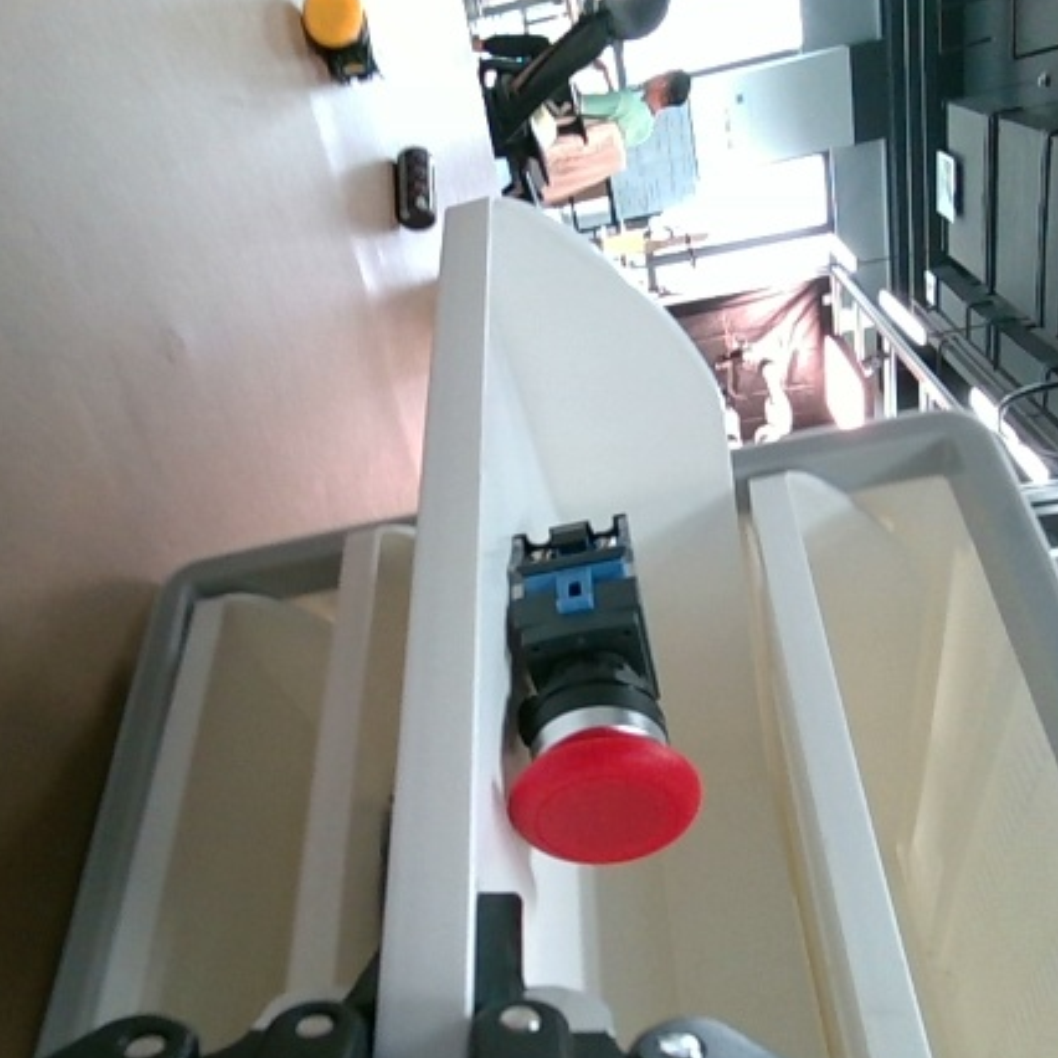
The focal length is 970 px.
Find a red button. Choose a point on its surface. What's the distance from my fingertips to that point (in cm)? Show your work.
Where the fingertips would meet: at (456, 948), depth ≈ 16.4 cm
Red button: at (612, 795), depth ≈ 19.9 cm
Ahead = object depth − fingertip depth = 19.9 − 16.4 = 3.5 cm
Right of the fingertips ≈ 3.0 cm
Down from the fingertips ≈ -1.9 cm
Straight-line distance = √(ahead² + right² + down²) = √(3.5² + 3.0² + (-1.9)²) = 5.0 cm
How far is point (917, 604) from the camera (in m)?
0.339
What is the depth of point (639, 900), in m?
0.279
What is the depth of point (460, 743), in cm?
15.6
